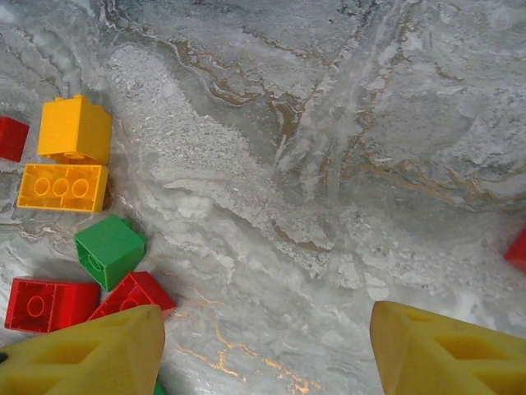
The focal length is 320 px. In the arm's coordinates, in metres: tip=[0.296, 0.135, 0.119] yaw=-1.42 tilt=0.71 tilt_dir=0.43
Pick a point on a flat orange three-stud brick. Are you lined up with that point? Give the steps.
Flat orange three-stud brick: at (62, 186)
Going straight down, the gripper lands at: (307, 296)
Offset right in the picture ~ -0.164 m
Offset up in the picture ~ 0.074 m
Picture right, in the arm's axes = (cos(yaw), sin(yaw)) = (cos(-1.42), sin(-1.42)) = (0.150, -0.989)
Picture up, in the arm's axes = (-sin(yaw), cos(yaw)) = (0.989, 0.150)
Move = offset right * picture right + offset up * picture up = -0.164 * (0.150, -0.989) + 0.074 * (0.989, 0.150) = (0.049, 0.173) m
Target = tip + move = (0.296, 0.135) + (0.049, 0.173) = (0.345, 0.308) m
Length of the move = sqrt(0.049**2 + 0.173**2) = 0.180 m
Lined up (within 0.02 m)? 0.180 >= 0.02, so no
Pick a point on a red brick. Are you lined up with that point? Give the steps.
Red brick: at (45, 304)
Going straight down, the gripper lands at: (307, 296)
Offset right in the picture ~ -0.166 m
Offset up in the picture ~ -0.003 m
Picture right, in the arm's axes = (cos(yaw), sin(yaw)) = (cos(-1.42), sin(-1.42)) = (0.150, -0.989)
Picture up, in the arm's axes = (-sin(yaw), cos(yaw)) = (0.989, 0.150)
Move = offset right * picture right + offset up * picture up = -0.166 * (0.150, -0.989) + (-0.003) * (0.989, 0.150) = (-0.028, 0.164) m
Target = tip + move = (0.296, 0.135) + (-0.028, 0.164) = (0.268, 0.299) m
Length of the move = sqrt((-0.028)**2 + 0.164**2) = 0.166 m
Lined up (within 0.02 m)? 0.166 >= 0.02, so no
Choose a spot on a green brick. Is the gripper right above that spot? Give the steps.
Green brick: at (109, 249)
Going straight down, the gripper lands at: (307, 296)
Offset right in the picture ~ -0.117 m
Offset up in the picture ~ 0.029 m
Picture right, in the arm's axes = (cos(yaw), sin(yaw)) = (cos(-1.42), sin(-1.42)) = (0.150, -0.989)
Picture up, in the arm's axes = (-sin(yaw), cos(yaw)) = (0.989, 0.150)
Move = offset right * picture right + offset up * picture up = -0.117 * (0.150, -0.989) + 0.029 * (0.989, 0.150) = (0.011, 0.120) m
Target = tip + move = (0.296, 0.135) + (0.011, 0.120) = (0.307, 0.255) m
Length of the move = sqrt(0.011**2 + 0.120**2) = 0.121 m
Lined up (within 0.02 m)? 0.121 >= 0.02, so no
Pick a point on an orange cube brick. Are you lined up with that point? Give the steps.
Orange cube brick: at (76, 127)
Going straight down, the gripper lands at: (307, 296)
Offset right in the picture ~ -0.143 m
Offset up in the picture ~ 0.110 m
Picture right, in the arm's axes = (cos(yaw), sin(yaw)) = (cos(-1.42), sin(-1.42)) = (0.150, -0.989)
Picture up, in the arm's axes = (-sin(yaw), cos(yaw)) = (0.989, 0.150)
Move = offset right * picture right + offset up * picture up = -0.143 * (0.150, -0.989) + 0.110 * (0.989, 0.150) = (0.087, 0.158) m
Target = tip + move = (0.296, 0.135) + (0.087, 0.158) = (0.383, 0.293) m
Length of the move = sqrt(0.087**2 + 0.158**2) = 0.180 m
Lined up (within 0.02 m)? 0.180 >= 0.02, so no
